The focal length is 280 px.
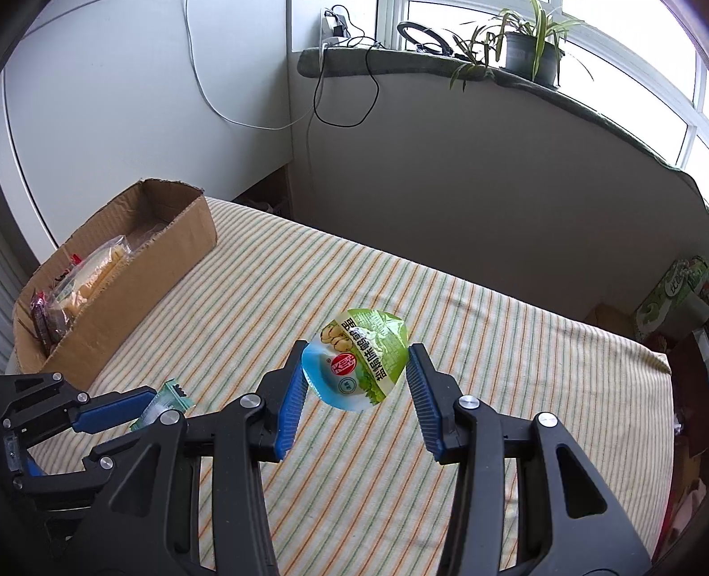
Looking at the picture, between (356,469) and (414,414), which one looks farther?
(414,414)

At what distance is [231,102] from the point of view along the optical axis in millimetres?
408

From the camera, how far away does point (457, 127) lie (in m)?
0.43

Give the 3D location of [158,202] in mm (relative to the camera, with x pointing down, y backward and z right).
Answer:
(-95, -243, -221)

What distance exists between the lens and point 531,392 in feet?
0.50

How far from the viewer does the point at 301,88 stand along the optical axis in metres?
0.50

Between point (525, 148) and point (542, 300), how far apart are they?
38.2cm

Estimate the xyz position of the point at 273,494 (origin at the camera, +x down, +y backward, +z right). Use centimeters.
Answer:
(11.2, -11.4, -4.4)

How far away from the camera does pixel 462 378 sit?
0.16 metres

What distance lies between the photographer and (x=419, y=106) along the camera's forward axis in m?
0.43

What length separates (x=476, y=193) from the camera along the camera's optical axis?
19.72 inches

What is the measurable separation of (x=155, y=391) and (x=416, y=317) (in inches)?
7.63

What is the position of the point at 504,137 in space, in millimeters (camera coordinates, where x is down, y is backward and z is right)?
(-276, -400, 278)

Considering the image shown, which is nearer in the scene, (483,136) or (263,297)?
(263,297)

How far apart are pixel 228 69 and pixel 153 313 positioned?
1.544 feet

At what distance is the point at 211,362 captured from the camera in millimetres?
164

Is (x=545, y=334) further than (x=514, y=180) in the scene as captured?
No

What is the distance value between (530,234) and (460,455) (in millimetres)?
578

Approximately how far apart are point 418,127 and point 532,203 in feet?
0.90

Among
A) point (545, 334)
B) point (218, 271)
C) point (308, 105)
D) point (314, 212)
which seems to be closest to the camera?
point (545, 334)

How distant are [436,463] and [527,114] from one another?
532 millimetres

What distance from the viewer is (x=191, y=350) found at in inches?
6.63

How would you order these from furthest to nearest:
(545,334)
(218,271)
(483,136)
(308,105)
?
(308,105)
(483,136)
(218,271)
(545,334)
